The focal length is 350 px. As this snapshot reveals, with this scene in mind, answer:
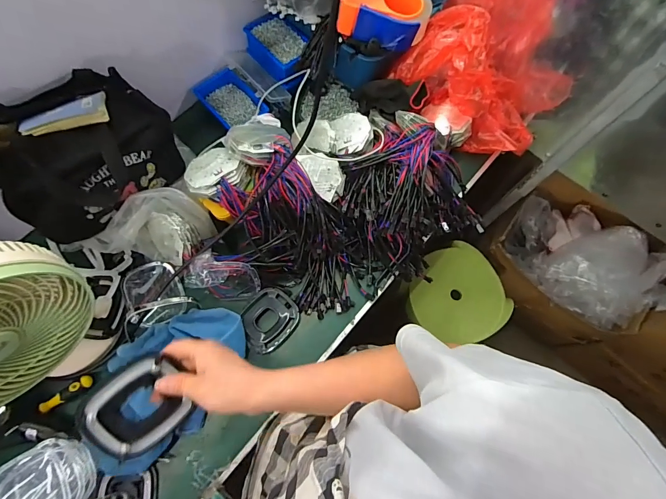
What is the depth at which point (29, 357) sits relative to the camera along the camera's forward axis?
1.536 ft

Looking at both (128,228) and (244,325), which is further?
(244,325)

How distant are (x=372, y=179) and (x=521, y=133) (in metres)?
0.406

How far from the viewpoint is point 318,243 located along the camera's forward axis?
64.3cm

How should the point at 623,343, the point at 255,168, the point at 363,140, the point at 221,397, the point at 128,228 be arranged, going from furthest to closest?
the point at 623,343 → the point at 363,140 → the point at 255,168 → the point at 128,228 → the point at 221,397

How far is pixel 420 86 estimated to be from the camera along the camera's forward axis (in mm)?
694

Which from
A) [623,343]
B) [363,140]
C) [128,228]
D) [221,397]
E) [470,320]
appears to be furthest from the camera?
[623,343]

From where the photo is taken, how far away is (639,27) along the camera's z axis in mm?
1032

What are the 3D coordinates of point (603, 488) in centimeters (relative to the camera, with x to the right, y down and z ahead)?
(10.6, 9.3, 13.8)

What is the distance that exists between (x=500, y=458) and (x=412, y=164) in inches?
20.47

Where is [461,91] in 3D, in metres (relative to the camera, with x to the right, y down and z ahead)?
(0.249, -0.306, 0.680)

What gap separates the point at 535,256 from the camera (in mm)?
1190

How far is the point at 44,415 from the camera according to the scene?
1.994 ft

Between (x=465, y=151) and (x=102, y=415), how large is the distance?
77.4 cm

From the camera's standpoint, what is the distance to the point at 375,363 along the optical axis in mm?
383

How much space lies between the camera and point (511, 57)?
75.5 centimetres

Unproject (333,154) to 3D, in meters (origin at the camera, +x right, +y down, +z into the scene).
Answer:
(0.001, -0.179, 0.666)

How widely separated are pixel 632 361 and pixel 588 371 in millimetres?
169

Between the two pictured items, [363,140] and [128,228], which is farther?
[363,140]

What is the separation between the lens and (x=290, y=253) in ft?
2.150

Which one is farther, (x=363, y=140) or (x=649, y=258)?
(x=649, y=258)

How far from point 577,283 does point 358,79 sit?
0.921 metres

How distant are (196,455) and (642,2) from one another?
1.592 meters
